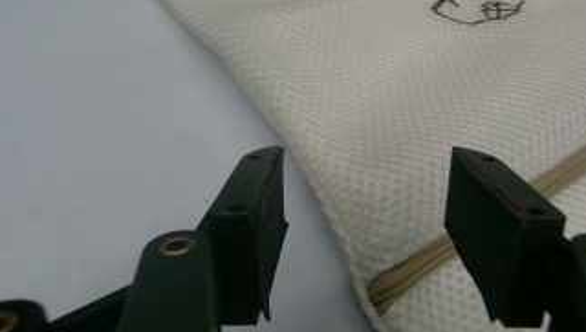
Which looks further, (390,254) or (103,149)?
(103,149)

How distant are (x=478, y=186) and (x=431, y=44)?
140mm

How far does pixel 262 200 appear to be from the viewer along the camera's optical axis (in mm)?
81

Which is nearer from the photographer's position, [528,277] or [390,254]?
[528,277]

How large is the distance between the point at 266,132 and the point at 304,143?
0.021 meters

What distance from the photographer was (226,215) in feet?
0.244

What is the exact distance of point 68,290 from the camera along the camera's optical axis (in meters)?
0.141

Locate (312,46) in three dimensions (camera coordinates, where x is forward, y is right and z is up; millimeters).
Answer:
(196, 10, 59)

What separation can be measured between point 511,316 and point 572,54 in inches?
7.23

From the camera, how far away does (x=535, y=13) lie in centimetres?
21.5

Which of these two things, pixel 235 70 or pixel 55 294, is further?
pixel 235 70

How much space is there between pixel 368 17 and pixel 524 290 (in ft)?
0.569

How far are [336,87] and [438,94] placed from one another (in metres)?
0.048

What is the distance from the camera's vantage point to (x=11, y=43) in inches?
8.35

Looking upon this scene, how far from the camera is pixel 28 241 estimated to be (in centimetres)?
15.1

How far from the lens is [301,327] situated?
12.3cm

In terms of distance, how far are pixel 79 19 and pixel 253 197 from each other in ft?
0.648

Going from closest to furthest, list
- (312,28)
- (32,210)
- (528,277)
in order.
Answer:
(528,277), (32,210), (312,28)

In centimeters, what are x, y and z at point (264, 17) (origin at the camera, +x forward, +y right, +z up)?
(20.6, -1.4, 7.7)

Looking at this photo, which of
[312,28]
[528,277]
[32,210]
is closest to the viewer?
[528,277]

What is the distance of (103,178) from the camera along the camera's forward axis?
164 mm

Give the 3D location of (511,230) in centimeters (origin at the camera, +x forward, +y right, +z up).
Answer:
(7.0, 4.0, -1.2)

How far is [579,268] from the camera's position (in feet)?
0.198
